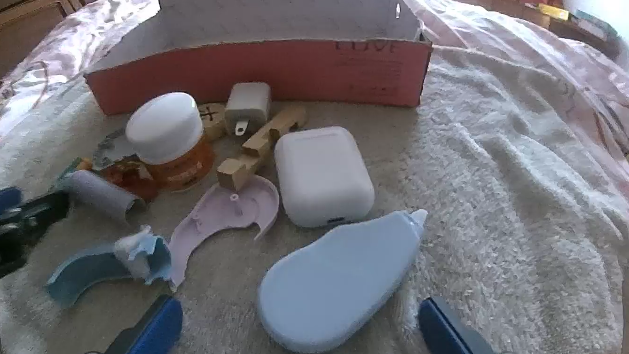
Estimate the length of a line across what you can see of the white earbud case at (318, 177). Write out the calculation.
Physical span ≈ 4.2 cm
Opposite edges: (279, 186), (366, 167)
Span in the image = √((366 - 279)² + (186 - 167)²) = 89 px
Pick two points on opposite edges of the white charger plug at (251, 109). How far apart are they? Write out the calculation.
Physical span ≈ 2.7 cm
Opposite edges: (224, 109), (270, 109)
Span in the image = 270 - 224 = 46 px
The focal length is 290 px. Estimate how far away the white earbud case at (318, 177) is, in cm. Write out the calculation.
Distance = focal length · physical span / span in the image = 290 · 4.2 / 89 = 13.7 cm
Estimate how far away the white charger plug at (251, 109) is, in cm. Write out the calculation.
Distance = focal length · physical span / span in the image = 290 · 2.7 / 46 = 17.0 cm
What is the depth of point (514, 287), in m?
0.11
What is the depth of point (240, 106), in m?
0.16
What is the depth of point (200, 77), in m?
0.18
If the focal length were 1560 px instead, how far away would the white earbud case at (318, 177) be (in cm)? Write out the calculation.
Distance = focal length · physical span / span in the image = 1560 · 4.2 / 89 = 73.6 cm
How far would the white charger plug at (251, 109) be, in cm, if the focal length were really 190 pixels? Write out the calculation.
Distance = focal length · physical span / span in the image = 190 · 2.7 / 46 = 11.2 cm
